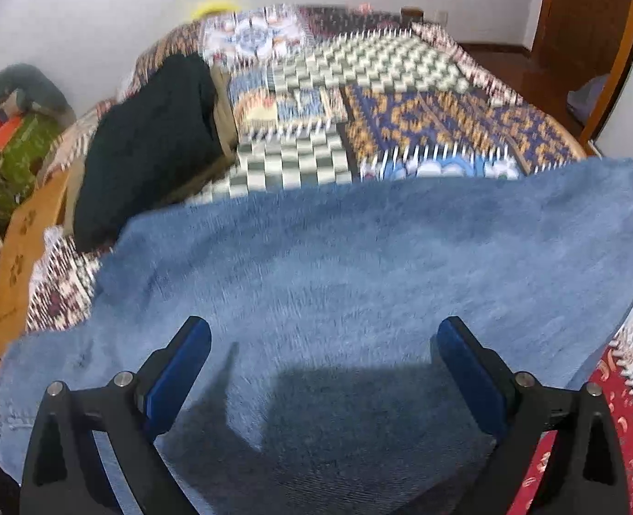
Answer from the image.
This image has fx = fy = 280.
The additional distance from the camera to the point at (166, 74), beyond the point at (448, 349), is 7.4 inches.
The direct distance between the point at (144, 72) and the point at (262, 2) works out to 35.4 inches.
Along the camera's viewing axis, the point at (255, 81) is 11.2 inches out.
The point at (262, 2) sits 34.1 inches from the camera.
